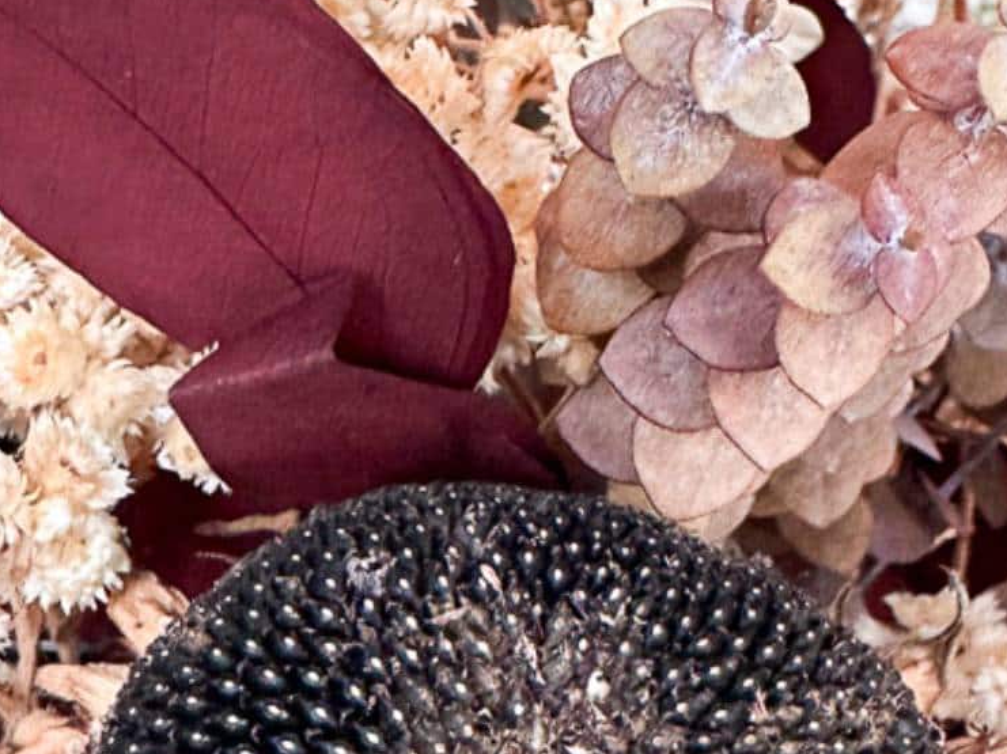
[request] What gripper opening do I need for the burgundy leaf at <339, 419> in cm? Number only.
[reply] 2.8
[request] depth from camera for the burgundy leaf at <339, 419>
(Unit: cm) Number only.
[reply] 33.3
